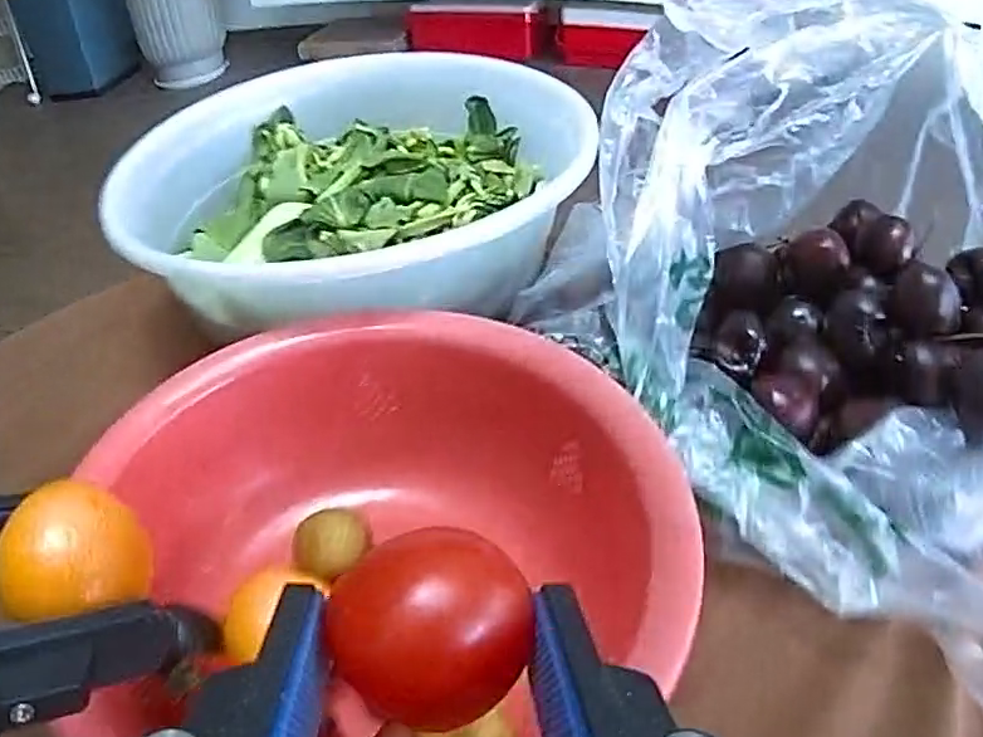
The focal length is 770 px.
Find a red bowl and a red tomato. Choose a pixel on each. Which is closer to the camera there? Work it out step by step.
Red bowl: pixel (391, 415), depth ≈ 28.7 cm
Red tomato: pixel (433, 619), depth ≈ 11.0 cm
Compare the depths: 11.0 < 28.7
Answer: red tomato
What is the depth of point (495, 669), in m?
0.111
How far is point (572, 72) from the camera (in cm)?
180.1
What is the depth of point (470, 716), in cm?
11.3
